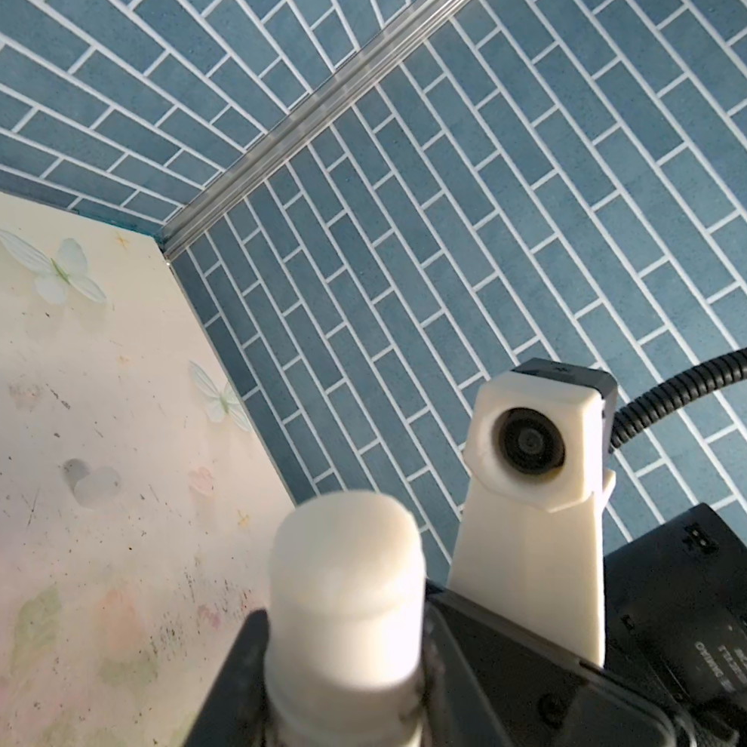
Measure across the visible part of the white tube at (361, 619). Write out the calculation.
True size ≈ 2.1 cm
Edges: (268, 617), (422, 621)
Size in pixels = √((422 − 268)² + (621 − 617)²) = 154 px
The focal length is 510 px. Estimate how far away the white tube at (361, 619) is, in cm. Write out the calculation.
Distance = focal length × true size ÷ size in pixels = 510 × 2.1 ÷ 154 = 7.0 cm
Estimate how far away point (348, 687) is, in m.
0.068
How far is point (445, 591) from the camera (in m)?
0.173
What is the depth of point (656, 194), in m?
0.601
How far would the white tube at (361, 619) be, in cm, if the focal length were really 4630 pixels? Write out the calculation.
Distance = focal length × true size ÷ size in pixels = 4630 × 2.1 ÷ 154 = 63.1 cm
